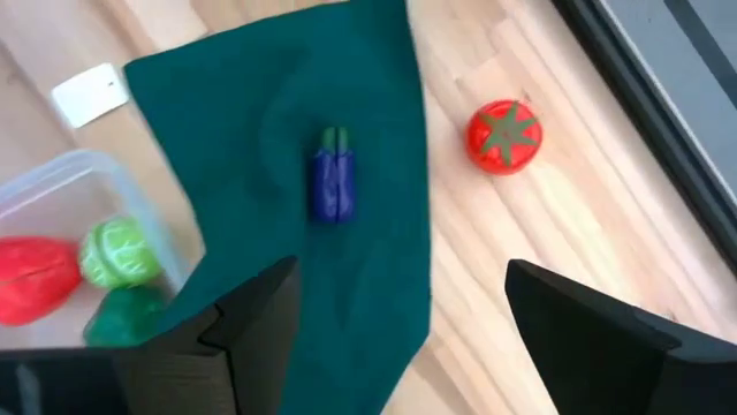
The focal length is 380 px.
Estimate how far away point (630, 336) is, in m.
0.07
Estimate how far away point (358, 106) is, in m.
0.29
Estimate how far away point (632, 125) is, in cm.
32.1
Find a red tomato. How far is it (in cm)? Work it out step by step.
Location: (39, 270)
Edge pixels: (40, 236), (40, 317)
Span in pixels = 317 - 236 = 81 px
Actual span ≈ 5.3 cm
Distance from the camera = focal length * actual span / span in pixels = 380 * 5.3 / 81 = 24.9 cm
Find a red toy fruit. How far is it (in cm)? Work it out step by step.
Location: (504, 130)
Edge pixels: (476, 164), (529, 111)
Span in pixels = sqrt((529 - 476)^2 + (164 - 111)^2) = 75 px
Actual span ≈ 5.1 cm
Distance from the camera = focal length * actual span / span in pixels = 380 * 5.1 / 75 = 25.8 cm
